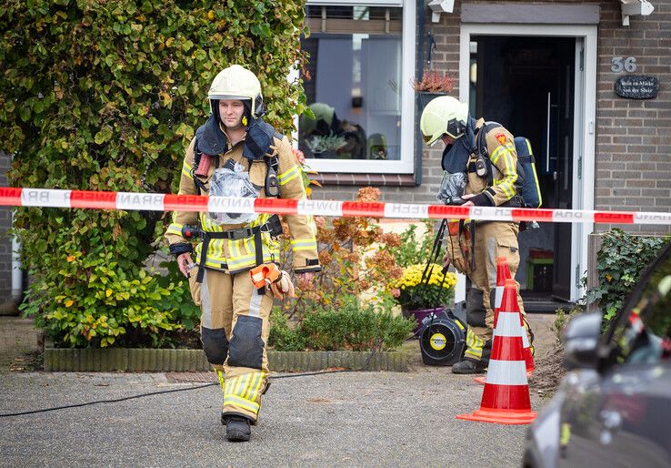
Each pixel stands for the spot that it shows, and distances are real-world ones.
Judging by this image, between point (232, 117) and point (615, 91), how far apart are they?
11632 mm

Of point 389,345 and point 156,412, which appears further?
point 389,345

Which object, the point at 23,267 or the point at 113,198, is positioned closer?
the point at 113,198

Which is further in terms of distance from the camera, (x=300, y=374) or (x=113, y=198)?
(x=300, y=374)

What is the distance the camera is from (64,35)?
15683 millimetres

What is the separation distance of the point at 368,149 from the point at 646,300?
664 inches

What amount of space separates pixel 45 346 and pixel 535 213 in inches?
169

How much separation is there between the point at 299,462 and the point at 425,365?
672 cm

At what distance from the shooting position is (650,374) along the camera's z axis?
577 centimetres

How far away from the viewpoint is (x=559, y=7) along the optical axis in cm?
2318

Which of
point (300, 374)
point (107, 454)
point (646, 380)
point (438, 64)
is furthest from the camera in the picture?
point (438, 64)

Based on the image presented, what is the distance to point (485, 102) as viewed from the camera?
24.6 m

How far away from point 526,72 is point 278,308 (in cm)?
716

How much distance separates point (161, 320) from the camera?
1626 centimetres

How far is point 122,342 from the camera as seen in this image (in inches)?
662

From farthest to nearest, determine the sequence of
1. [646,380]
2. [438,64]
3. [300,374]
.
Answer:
[438,64] → [300,374] → [646,380]

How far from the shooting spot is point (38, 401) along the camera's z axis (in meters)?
14.0

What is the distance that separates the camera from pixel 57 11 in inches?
617

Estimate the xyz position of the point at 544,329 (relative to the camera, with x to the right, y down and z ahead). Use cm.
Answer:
(200, 91, 2168)

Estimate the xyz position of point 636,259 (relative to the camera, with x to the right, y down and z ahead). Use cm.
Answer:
(196, 16, 1473)

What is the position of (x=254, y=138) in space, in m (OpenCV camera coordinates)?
(-0.44, -0.51, 12.25)

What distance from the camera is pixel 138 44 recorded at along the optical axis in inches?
627

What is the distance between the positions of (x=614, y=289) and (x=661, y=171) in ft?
28.5
